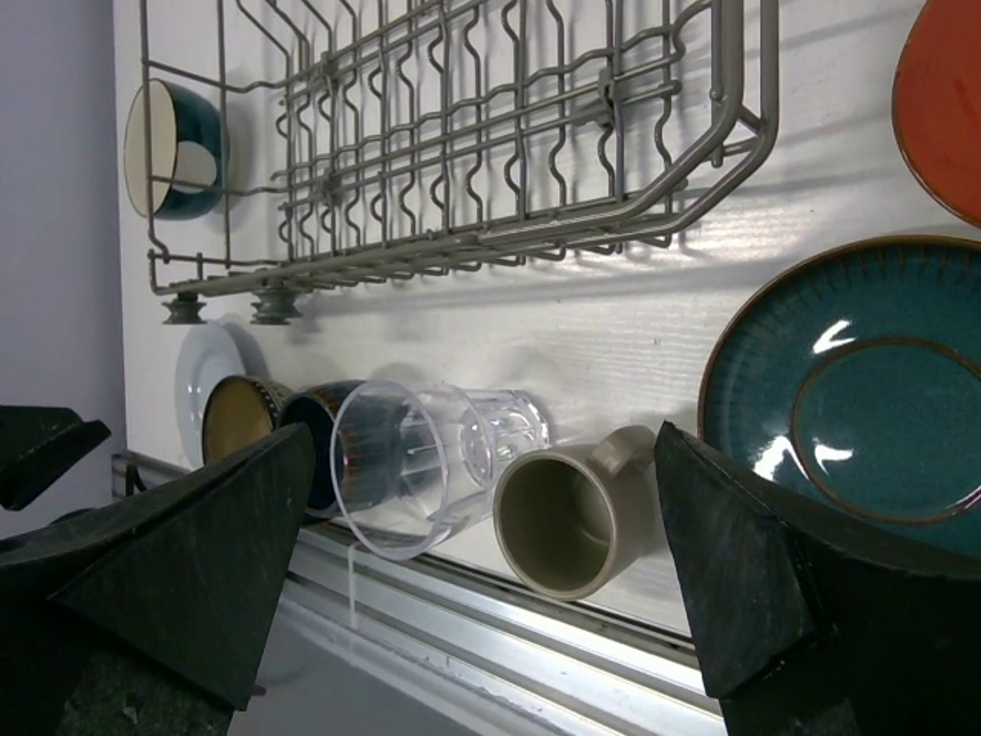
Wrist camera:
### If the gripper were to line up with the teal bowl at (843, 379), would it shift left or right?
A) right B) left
A) right

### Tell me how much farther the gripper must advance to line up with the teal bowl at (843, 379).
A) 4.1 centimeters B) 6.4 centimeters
B) 6.4 centimeters

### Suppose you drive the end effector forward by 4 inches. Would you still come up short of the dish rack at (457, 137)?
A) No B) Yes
B) Yes

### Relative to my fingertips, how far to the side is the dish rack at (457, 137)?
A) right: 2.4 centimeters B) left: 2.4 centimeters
B) left: 2.4 centimeters

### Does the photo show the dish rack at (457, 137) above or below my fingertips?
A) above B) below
A) above

